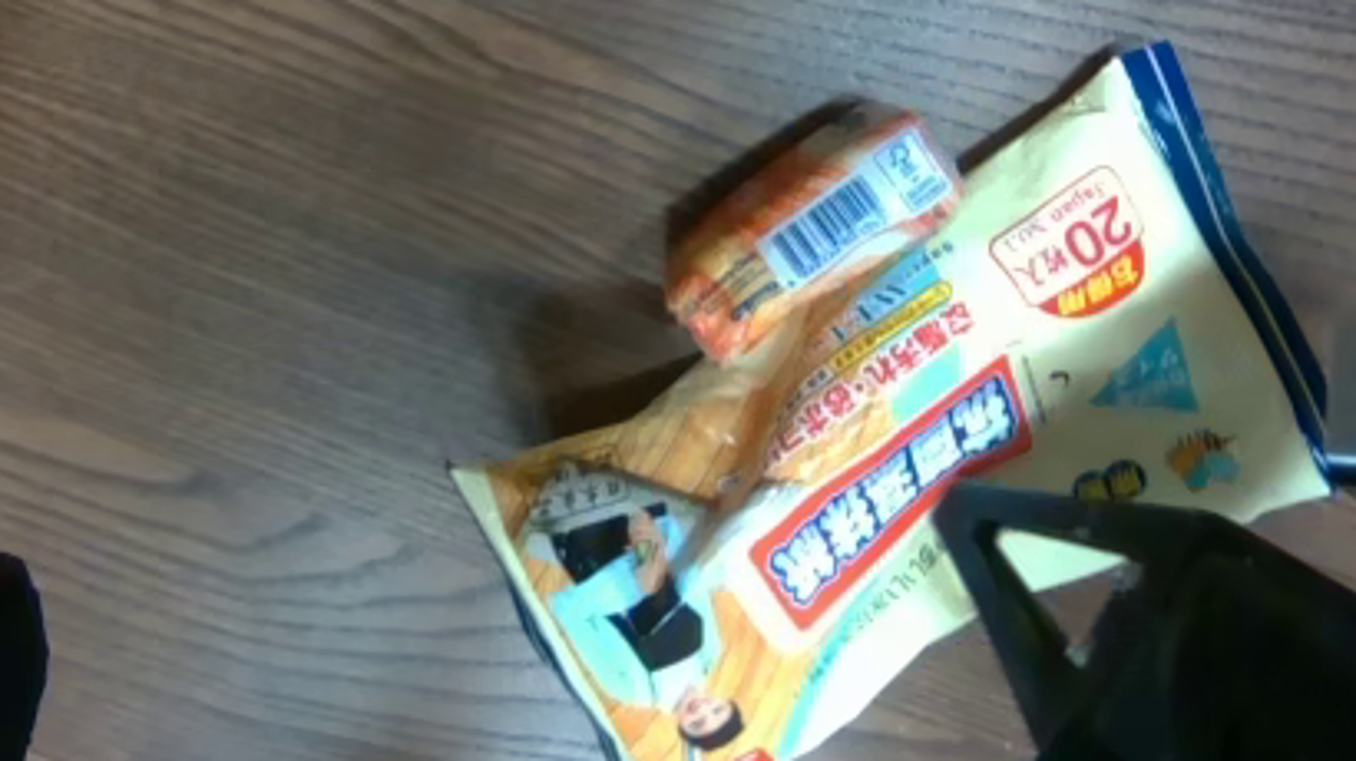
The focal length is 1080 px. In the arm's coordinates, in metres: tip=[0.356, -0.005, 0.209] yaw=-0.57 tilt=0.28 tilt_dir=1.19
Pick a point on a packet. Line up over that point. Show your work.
Packet: at (1056, 349)
Going straight down, the gripper lands at: (627, 222)
Error right in the image ≈ 0.113 m
Error up in the image ≈ -0.026 m
Image right, in the arm's axes = (cos(yaw), sin(yaw)) = (cos(-0.57), sin(-0.57)) = (0.842, -0.540)
Image up, in the arm's axes = (-sin(yaw), cos(yaw)) = (0.540, 0.842)
Move = error right × image right + error up × image up = 0.113 × (0.842, -0.540) + (-0.026) × (0.540, 0.842) = (0.081, -0.083) m
New position = tip + move = (0.356, -0.005) + (0.081, -0.083) = (0.437, -0.088) m
Distance to move = √(0.081² + (-0.083)²) = 0.116 m
Already lined up (within 0.02 m)? 0.116 ≥ 0.02, so no
